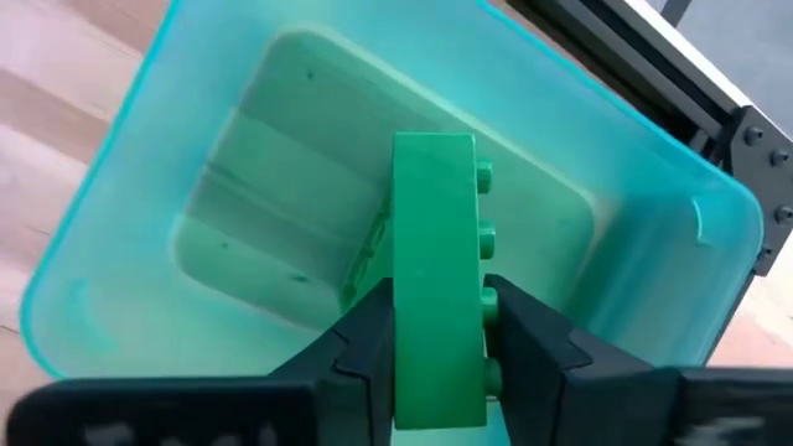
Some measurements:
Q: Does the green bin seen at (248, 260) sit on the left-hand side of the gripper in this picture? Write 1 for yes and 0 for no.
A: 1
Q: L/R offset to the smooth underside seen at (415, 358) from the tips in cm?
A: Something like 0.8 cm to the left.
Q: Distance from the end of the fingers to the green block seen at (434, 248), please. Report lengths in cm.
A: 2.4 cm, roughly.
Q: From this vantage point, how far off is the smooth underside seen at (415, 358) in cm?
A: Around 8.4 cm.
